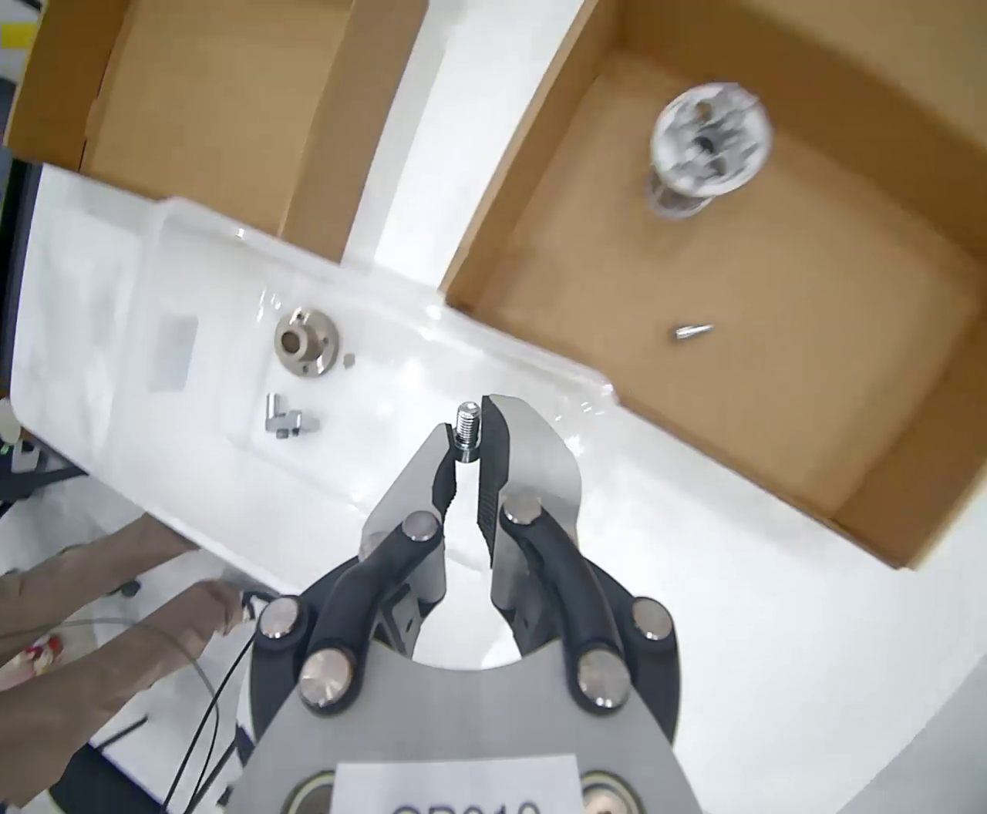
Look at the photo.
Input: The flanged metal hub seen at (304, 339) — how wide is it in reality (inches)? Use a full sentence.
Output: The flanged metal hub seen at (304, 339) measures 2.0 inches across.
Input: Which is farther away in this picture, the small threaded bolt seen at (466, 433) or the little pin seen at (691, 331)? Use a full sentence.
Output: Between the small threaded bolt seen at (466, 433) and the little pin seen at (691, 331), the one lying at greater depth is the little pin.
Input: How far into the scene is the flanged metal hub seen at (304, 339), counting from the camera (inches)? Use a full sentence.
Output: Relative to the camera, the flanged metal hub seen at (304, 339) sits at a depth of 11.5 inches.
